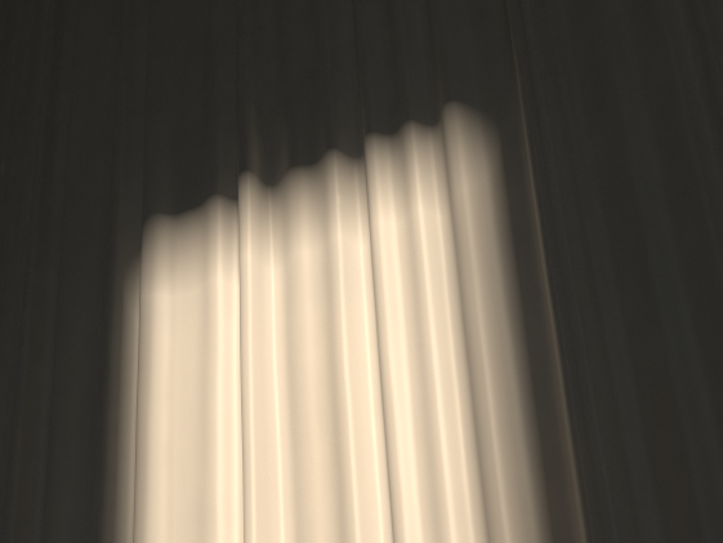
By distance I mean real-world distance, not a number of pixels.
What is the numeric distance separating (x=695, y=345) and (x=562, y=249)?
672 millimetres

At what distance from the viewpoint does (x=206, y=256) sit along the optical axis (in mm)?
5352

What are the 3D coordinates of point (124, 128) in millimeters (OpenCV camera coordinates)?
(-1258, -756, 6027)

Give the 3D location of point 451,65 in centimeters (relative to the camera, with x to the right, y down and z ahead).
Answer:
(38, -89, 514)

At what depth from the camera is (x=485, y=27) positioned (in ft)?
17.1

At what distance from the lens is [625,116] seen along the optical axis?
462 centimetres

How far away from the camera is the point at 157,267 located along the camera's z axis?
17.9 feet

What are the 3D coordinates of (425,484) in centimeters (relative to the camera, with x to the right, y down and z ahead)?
(25, 81, 430)

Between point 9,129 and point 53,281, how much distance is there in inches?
47.1

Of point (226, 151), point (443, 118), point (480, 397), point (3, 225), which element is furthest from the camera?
point (3, 225)

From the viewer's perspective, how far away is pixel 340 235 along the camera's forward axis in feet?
16.5

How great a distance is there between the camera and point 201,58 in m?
6.01

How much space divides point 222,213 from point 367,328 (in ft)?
3.49

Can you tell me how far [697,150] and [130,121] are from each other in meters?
3.00

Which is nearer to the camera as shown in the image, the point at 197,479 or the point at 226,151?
the point at 197,479

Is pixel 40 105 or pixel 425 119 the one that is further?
pixel 40 105

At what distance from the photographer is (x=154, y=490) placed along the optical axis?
4858 millimetres

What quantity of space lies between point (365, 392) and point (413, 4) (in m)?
1.92

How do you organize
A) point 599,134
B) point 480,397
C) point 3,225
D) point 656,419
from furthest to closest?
point 3,225 > point 599,134 > point 480,397 > point 656,419

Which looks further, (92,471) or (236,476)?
(92,471)

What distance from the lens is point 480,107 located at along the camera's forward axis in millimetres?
5023

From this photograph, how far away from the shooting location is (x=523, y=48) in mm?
4942

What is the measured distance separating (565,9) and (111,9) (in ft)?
9.18
